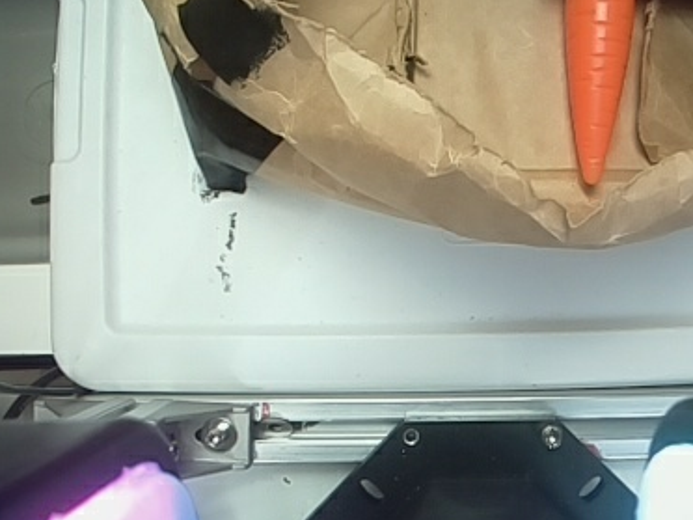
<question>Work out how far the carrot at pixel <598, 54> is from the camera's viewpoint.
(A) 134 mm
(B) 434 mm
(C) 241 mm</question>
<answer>(C)</answer>
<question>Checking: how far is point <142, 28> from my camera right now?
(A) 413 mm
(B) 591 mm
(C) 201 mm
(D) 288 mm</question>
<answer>(D)</answer>
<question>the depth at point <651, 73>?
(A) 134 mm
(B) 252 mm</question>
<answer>(B)</answer>
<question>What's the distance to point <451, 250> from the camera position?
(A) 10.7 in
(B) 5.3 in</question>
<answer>(A)</answer>
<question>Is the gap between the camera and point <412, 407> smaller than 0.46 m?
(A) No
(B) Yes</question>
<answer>(B)</answer>
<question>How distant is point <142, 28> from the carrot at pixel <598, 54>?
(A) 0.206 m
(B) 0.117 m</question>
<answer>(A)</answer>
